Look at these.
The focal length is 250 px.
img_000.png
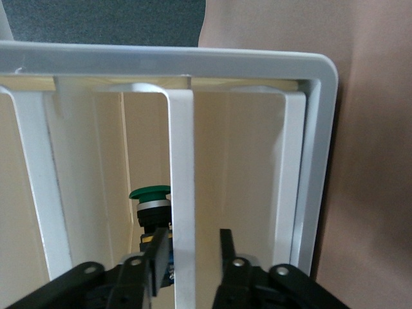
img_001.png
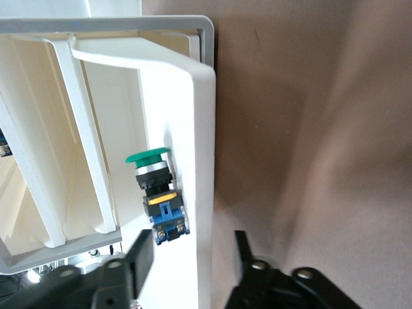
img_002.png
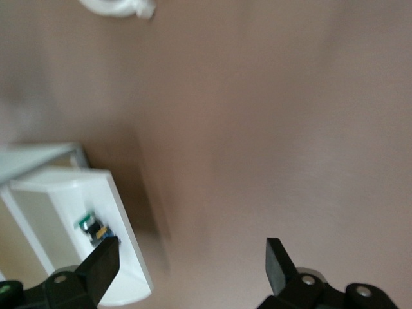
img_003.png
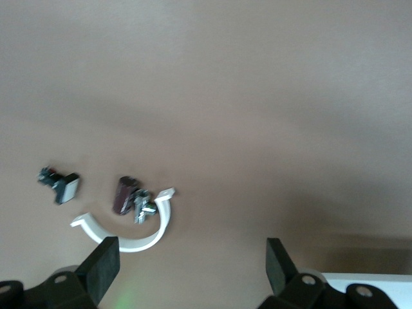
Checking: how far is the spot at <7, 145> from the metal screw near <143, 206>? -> 25.3 cm
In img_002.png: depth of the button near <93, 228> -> 44.6 cm
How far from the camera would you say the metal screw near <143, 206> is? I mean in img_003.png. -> 41.3 cm
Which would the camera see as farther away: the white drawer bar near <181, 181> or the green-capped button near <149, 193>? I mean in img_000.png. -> The green-capped button
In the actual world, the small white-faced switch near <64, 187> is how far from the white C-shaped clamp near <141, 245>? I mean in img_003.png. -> 16.5 cm
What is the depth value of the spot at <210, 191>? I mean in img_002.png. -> 40.4 cm
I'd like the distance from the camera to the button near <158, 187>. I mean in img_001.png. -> 21.5 cm
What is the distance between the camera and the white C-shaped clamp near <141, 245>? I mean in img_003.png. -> 44.7 cm
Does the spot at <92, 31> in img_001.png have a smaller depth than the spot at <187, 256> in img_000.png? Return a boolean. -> False
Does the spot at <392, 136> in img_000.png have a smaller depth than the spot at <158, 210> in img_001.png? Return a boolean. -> True
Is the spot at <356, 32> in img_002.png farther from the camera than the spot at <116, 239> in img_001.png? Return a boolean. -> False
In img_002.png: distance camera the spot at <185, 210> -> 45.1 cm
